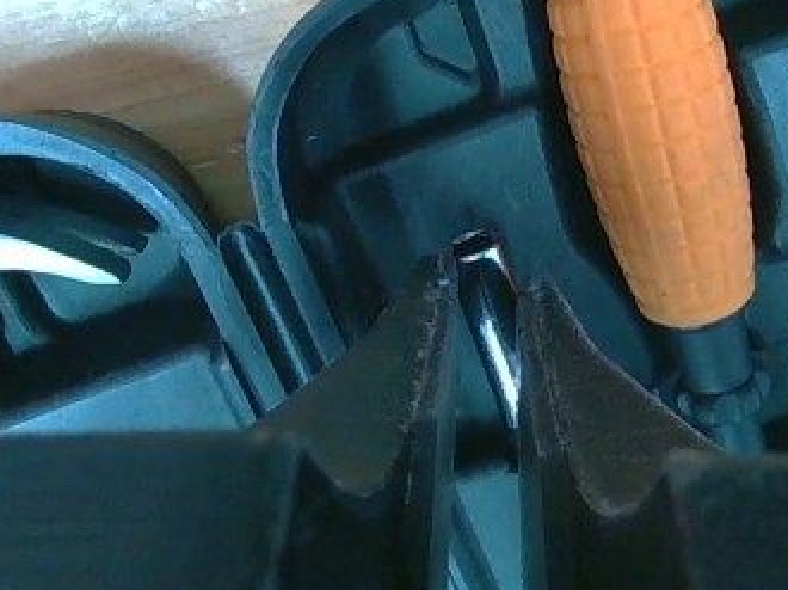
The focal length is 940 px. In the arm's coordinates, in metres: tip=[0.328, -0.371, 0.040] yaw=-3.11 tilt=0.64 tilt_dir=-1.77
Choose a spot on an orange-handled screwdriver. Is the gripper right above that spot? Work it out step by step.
Orange-handled screwdriver: pixel (648, 139)
Going straight down, the gripper lands at: (464, 231)
Gap right in the image: about 0.024 m
Gap up in the image: about 0.024 m
Image right, in the arm's axes = (cos(yaw), sin(yaw)) = (cos(-3.11), sin(-3.11)) = (-1.000, -0.032)
Image up, in the arm's axes = (-sin(yaw), cos(yaw)) = (0.032, -1.000)
Move = gap right * image right + gap up * image up = 0.024 * (-1.000, -0.032) + 0.024 * (0.032, -1.000) = (-0.023, -0.025) m
New position = tip + move = (0.328, -0.371) + (-0.023, -0.025) = (0.305, -0.396) m
Length of the move = sqrt((-0.023)^2 + (-0.025)^2) = 0.034 m
Lined up (within 0.02 m)? 0.034 >= 0.02, so no
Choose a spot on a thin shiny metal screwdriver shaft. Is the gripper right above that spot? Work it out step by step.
Thin shiny metal screwdriver shaft: pixel (493, 318)
Going straight down, the gripper lands at: (464, 231)
Gap right in the image: about 0.002 m
Gap up in the image: about -0.007 m
Image right, in the arm's axes = (cos(yaw), sin(yaw)) = (cos(-3.11), sin(-3.11)) = (-1.000, -0.032)
Image up, in the arm's axes = (-sin(yaw), cos(yaw)) = (0.032, -1.000)
Move = gap right * image right + gap up * image up = 0.002 * (-1.000, -0.032) + (-0.007) * (0.032, -1.000) = (-0.002, 0.007) m
New position = tip + move = (0.328, -0.371) + (-0.002, 0.007) = (0.326, -0.364) m
Length of the move = sqrt((-0.002)^2 + 0.007^2) = 0.007 m
Lined up (within 0.02 m)? 0.007 < 0.02, so yes
